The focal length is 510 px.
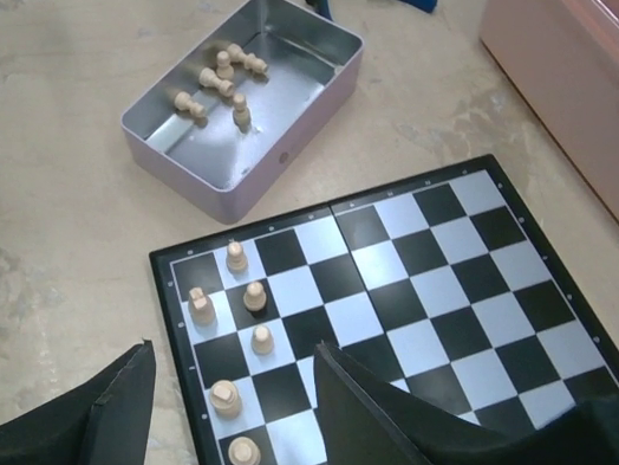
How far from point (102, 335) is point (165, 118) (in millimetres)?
196

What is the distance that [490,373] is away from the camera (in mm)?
353

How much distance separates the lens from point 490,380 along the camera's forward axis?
1.151ft

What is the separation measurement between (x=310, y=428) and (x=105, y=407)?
0.858 ft

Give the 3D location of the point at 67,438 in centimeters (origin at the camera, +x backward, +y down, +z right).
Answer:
(-7.1, 3.0, -3.5)

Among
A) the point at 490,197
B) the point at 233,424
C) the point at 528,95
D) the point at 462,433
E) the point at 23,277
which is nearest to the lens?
the point at 462,433

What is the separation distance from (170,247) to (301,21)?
239 mm

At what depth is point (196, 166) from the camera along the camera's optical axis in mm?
426

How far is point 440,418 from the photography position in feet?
0.29

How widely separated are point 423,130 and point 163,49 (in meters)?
0.26

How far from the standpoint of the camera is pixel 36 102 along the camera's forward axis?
17.68 inches

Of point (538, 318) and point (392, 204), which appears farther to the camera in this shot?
point (392, 204)

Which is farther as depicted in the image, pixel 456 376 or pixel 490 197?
pixel 490 197

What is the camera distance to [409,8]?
528 millimetres

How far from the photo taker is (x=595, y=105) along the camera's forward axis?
0.40 metres

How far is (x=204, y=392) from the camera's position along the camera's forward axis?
0.33 m

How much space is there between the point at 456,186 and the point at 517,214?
0.160 ft

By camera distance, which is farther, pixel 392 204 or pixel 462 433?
pixel 392 204

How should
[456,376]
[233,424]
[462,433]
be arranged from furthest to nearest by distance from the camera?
[456,376], [233,424], [462,433]

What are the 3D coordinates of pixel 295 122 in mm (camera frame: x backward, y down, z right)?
(-396, -85, -12)

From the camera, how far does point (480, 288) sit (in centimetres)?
38.0

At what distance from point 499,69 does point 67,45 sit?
417 mm

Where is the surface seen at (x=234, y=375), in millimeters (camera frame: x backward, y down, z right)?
(-338, 95, -51)
